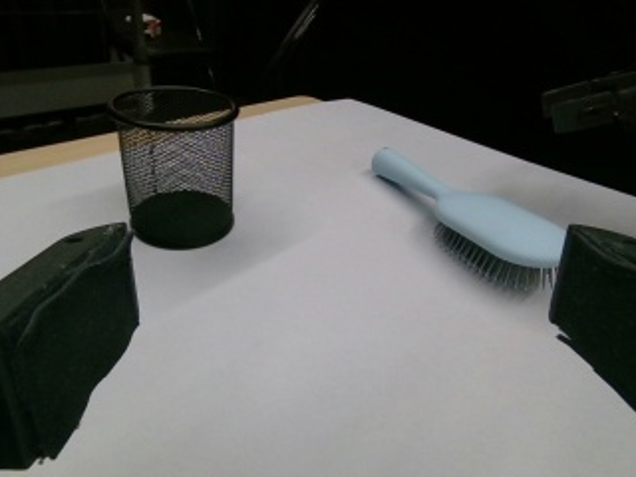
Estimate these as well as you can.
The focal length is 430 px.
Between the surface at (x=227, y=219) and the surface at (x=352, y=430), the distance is 190 millimeters.
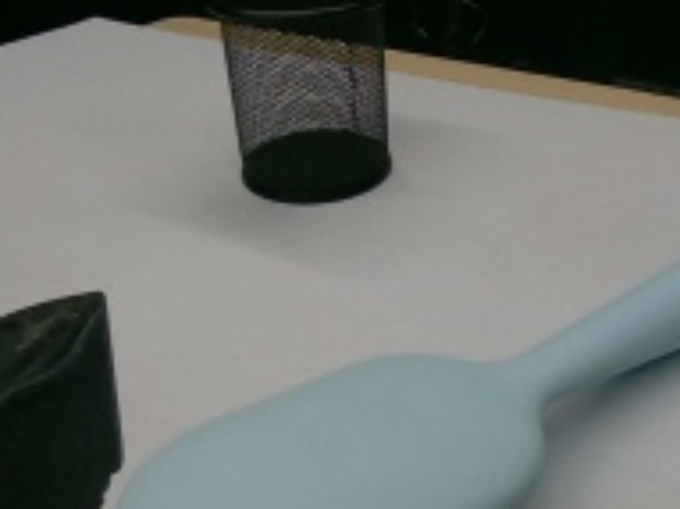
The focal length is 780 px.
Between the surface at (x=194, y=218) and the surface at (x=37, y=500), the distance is 330 millimeters.
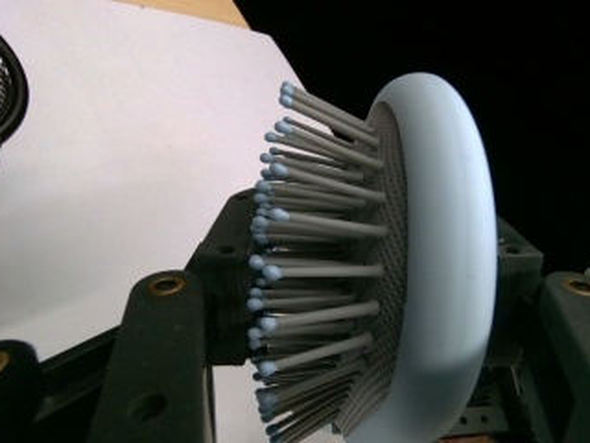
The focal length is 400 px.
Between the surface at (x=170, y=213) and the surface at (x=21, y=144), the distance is 99 millimeters.
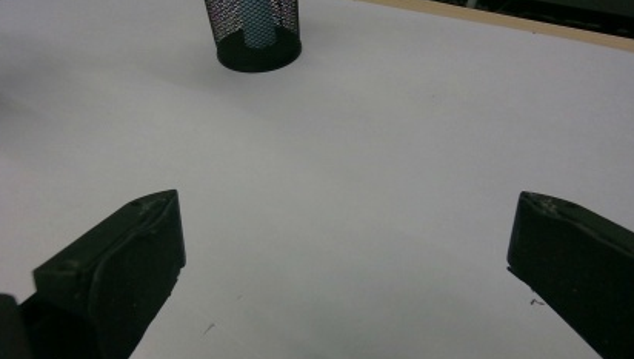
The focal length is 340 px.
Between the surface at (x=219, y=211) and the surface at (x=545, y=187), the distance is 201 millimeters.
